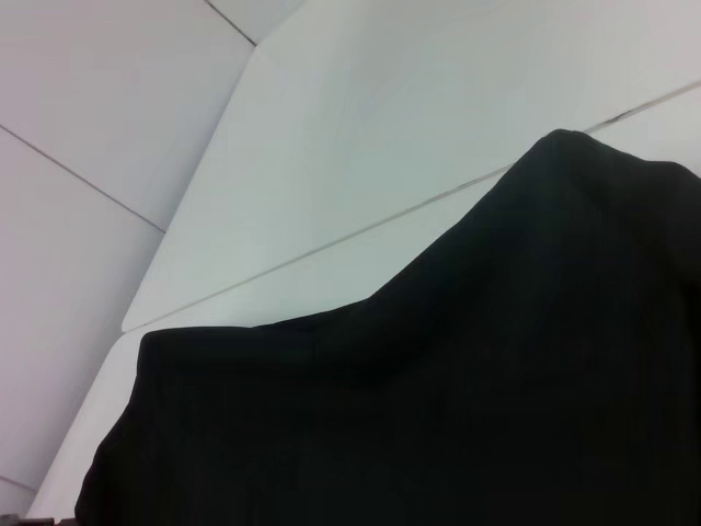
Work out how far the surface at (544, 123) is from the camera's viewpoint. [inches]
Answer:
Looks like 17.2in.
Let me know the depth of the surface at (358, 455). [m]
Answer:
It's roughly 0.379m from the lens.
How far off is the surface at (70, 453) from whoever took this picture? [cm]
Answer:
Somewhere near 77.6cm.
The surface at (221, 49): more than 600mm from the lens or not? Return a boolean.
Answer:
True
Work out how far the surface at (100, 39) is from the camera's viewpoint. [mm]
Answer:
The surface at (100, 39) sits about 977mm away.
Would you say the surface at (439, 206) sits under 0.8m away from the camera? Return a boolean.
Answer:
True
